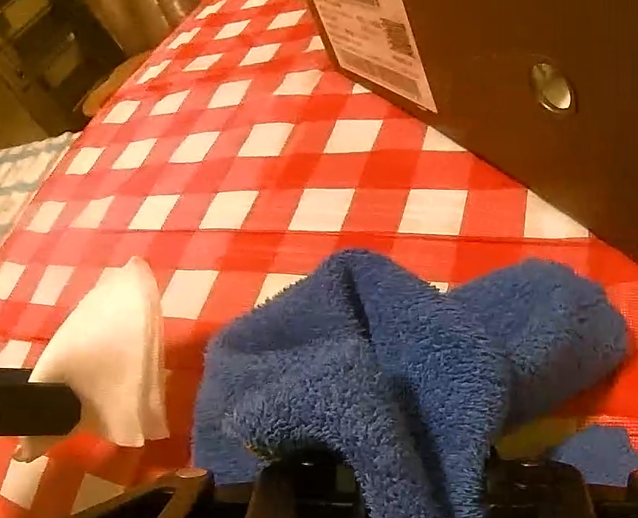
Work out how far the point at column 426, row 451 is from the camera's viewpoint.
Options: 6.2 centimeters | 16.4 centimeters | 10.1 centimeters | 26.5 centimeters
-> 10.1 centimeters
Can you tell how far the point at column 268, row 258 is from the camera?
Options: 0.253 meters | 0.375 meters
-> 0.253 meters
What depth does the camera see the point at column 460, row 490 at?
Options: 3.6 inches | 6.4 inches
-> 3.6 inches
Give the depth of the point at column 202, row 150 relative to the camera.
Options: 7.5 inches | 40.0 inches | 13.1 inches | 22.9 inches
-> 13.1 inches
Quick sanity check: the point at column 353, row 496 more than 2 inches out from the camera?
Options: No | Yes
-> Yes
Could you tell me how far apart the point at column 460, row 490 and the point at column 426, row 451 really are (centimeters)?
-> 1.2 centimeters
